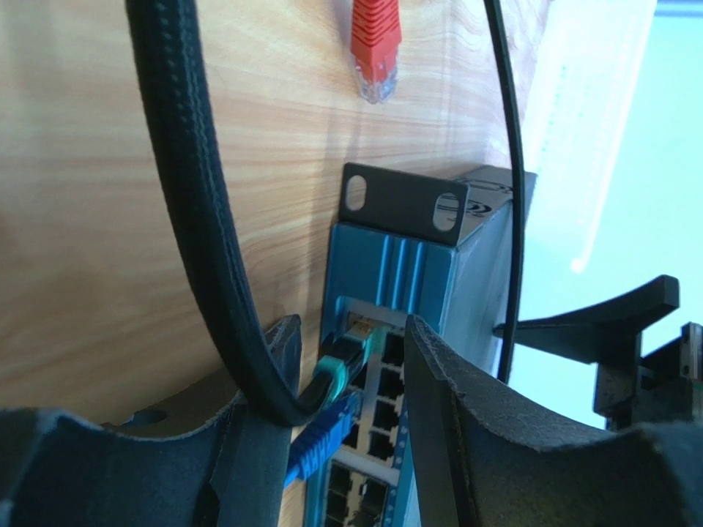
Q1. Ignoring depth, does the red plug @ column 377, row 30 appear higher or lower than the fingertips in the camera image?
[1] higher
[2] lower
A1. 1

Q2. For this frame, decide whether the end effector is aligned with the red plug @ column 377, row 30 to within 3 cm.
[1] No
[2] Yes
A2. 1

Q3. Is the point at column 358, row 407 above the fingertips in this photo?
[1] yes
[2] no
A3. 2

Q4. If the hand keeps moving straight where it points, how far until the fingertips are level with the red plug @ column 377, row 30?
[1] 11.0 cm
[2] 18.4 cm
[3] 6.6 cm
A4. 3

